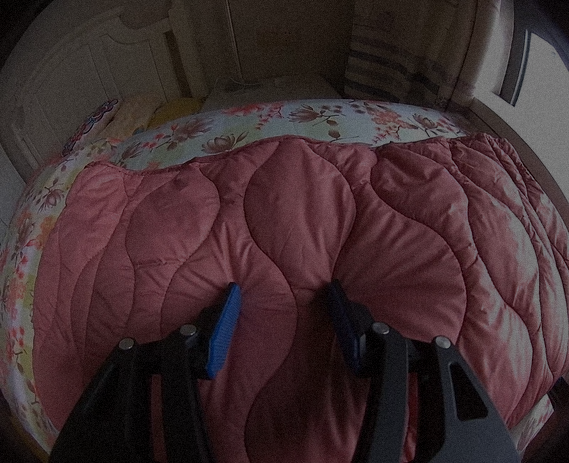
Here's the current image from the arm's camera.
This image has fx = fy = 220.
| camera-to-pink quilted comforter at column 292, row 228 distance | 12.0 cm. |
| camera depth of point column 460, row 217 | 10.5 cm. |
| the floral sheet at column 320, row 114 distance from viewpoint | 29.0 cm. |
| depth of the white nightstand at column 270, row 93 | 69.5 cm. |
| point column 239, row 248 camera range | 11.9 cm. |
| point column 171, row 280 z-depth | 10.8 cm. |
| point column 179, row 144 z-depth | 27.9 cm. |
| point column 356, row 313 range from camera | 8.1 cm. |
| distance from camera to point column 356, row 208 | 12.6 cm. |
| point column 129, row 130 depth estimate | 59.6 cm. |
